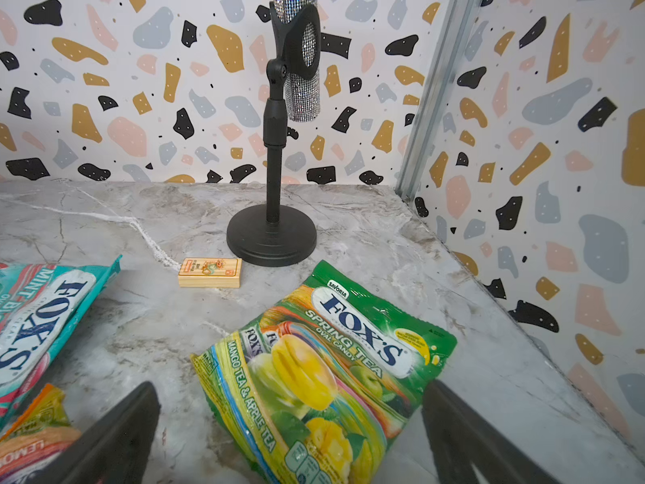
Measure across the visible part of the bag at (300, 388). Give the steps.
Actual span ~ 16.1 cm
Opposite edges: (251, 464), (365, 289)
Span in the image = sqrt((365 - 251)**2 + (464 - 289)**2) = 209 px
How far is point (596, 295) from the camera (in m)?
0.26
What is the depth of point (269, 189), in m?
0.31
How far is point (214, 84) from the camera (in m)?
0.42
